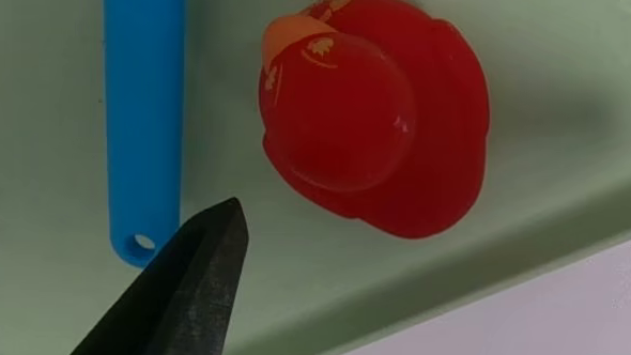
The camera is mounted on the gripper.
If you measured from the camera, would the spoon located at [141, 66] or the red rubber duck located at [374, 114] be closer? Tell me briefly.
=> Looks like the red rubber duck.
Tell me the distance from the camera to the surface at [148, 241]. Tell me briefly.
=> Estimated at 161 mm.
Between the surface at [220, 210] and the surface at [604, 156], which is at greater depth? Tell me briefly.
=> The more distant is the surface at [604, 156].
the depth at the surface at [249, 20]? Tell me briefly.
=> Close to 152 mm.
I need to know if the surface at [617, 118] is closer than 80 mm to the camera. Write 1 for yes and 0 for no.
=> 0
How far does the camera sit from the surface at [256, 121]? Tell me briefly.
=> It's about 162 mm away.
How far is the surface at [9, 106] from me, looking through this camera? Tell me briefly.
=> Close to 167 mm.
